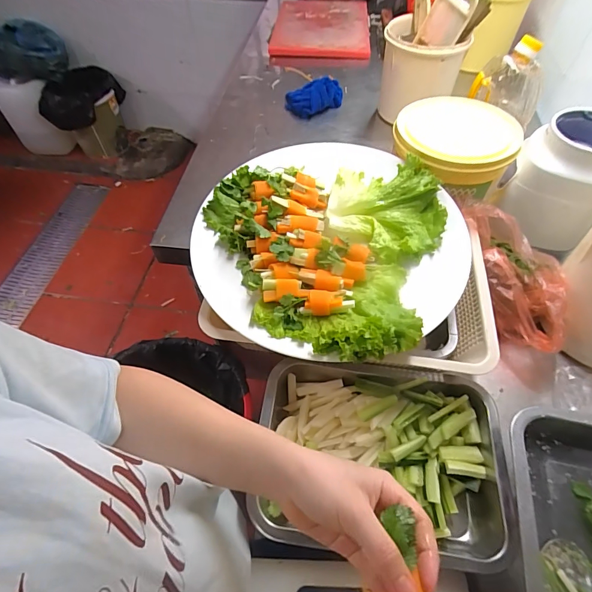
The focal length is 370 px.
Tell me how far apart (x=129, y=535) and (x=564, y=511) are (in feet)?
1.306

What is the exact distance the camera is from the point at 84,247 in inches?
72.37

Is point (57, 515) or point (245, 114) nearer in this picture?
point (57, 515)

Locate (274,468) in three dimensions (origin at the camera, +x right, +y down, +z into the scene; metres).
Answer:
(-0.017, 0.131, 0.284)

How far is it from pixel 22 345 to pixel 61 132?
2195 mm

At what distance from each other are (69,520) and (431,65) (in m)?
0.960

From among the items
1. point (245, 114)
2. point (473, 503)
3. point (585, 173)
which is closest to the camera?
point (473, 503)

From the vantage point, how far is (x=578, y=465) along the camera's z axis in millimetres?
391

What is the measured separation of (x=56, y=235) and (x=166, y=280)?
0.745m

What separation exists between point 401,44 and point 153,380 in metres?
0.882

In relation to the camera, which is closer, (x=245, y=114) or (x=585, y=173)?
(x=585, y=173)

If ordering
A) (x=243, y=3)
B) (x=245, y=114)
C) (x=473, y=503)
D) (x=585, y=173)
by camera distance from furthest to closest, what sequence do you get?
(x=243, y=3), (x=245, y=114), (x=585, y=173), (x=473, y=503)

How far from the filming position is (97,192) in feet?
6.681

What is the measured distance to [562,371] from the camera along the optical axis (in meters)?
0.477

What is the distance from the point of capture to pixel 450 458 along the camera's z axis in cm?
40.5

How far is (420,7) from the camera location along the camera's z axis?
873 mm

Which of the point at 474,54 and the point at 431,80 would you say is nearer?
the point at 431,80

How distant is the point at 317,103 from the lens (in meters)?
0.953

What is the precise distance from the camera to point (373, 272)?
473 mm

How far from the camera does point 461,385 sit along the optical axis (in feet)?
1.461

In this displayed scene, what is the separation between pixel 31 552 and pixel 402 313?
1.160ft

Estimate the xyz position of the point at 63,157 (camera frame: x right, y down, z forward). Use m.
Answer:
(-1.316, -0.781, 2.118)

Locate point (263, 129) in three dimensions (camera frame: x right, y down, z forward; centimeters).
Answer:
(-7.9, -40.4, 90.8)
